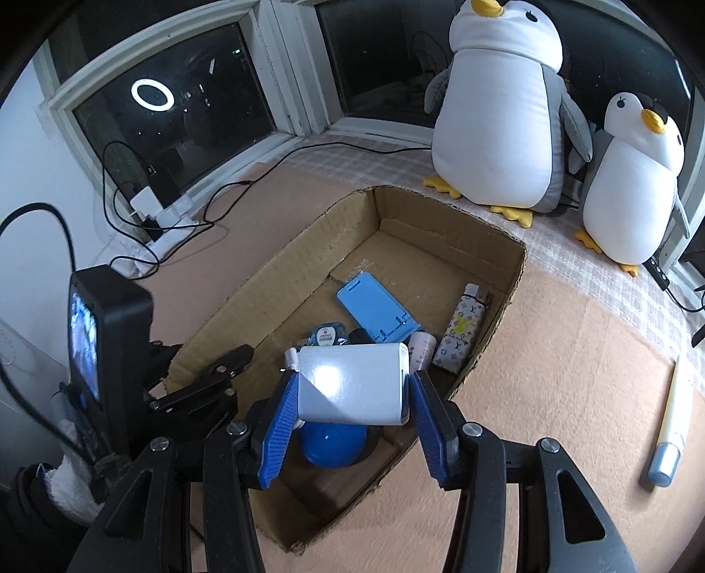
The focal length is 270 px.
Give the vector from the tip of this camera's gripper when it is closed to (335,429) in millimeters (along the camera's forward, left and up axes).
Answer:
(43, 13, -48)

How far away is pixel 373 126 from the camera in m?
0.454

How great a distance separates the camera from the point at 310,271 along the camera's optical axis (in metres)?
0.250

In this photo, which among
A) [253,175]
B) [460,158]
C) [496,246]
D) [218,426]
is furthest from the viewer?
[253,175]

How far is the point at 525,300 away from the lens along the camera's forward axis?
0.219 metres

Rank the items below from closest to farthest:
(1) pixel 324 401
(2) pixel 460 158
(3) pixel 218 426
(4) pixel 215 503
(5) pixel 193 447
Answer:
(4) pixel 215 503
(5) pixel 193 447
(1) pixel 324 401
(3) pixel 218 426
(2) pixel 460 158

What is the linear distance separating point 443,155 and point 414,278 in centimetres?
17.4

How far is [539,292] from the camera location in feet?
0.723

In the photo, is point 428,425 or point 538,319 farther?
point 538,319

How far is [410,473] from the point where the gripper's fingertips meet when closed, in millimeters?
98

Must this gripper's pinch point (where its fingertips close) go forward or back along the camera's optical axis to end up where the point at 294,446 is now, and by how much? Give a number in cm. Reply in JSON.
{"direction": "forward", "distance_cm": 5.6}

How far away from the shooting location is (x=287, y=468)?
0.176m

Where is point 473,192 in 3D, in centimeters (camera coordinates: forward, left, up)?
(28.3, -14.4, 13.6)

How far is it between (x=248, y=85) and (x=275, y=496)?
0.676 metres

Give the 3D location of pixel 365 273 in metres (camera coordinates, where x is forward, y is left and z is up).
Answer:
(0.249, -0.011, 0.030)

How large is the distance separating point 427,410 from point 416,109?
1.661 ft

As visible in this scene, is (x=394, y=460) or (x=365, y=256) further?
(x=365, y=256)

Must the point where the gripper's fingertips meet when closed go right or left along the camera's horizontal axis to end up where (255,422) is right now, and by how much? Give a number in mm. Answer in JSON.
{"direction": "left", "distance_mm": 33}

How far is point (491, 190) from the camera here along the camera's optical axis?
0.261 meters

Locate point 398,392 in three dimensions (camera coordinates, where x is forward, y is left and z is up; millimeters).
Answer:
(104, -18, -34)

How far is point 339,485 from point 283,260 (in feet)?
0.601

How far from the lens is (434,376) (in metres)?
0.194

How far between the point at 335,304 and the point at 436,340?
9.9cm

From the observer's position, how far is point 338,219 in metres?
0.248

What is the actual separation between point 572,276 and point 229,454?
32.4cm

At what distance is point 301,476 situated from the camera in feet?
0.561

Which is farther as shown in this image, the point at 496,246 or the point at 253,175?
the point at 253,175
